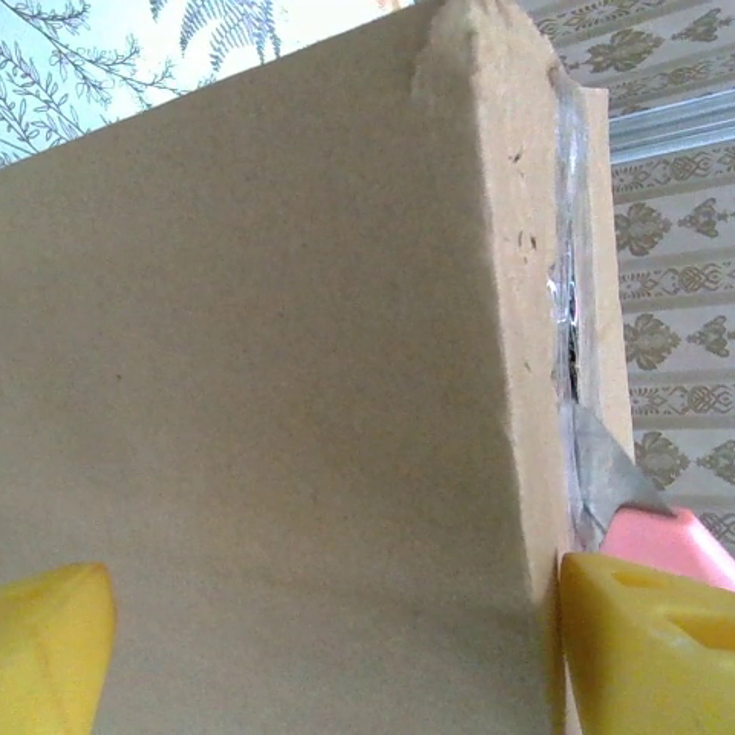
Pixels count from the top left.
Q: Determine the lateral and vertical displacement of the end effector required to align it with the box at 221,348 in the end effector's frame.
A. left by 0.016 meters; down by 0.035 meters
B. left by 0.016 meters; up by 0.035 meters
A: B. left by 0.016 meters; up by 0.035 meters
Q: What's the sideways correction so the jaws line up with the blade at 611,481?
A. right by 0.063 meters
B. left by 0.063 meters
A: A. right by 0.063 meters
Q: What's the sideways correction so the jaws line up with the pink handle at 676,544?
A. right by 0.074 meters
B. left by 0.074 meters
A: A. right by 0.074 meters
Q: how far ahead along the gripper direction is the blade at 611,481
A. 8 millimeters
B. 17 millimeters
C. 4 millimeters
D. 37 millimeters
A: D. 37 millimeters
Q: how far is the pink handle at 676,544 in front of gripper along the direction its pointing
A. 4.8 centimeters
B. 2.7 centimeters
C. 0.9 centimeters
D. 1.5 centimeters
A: B. 2.7 centimeters
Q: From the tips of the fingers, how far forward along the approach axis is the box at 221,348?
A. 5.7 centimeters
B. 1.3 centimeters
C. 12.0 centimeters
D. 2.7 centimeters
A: B. 1.3 centimeters
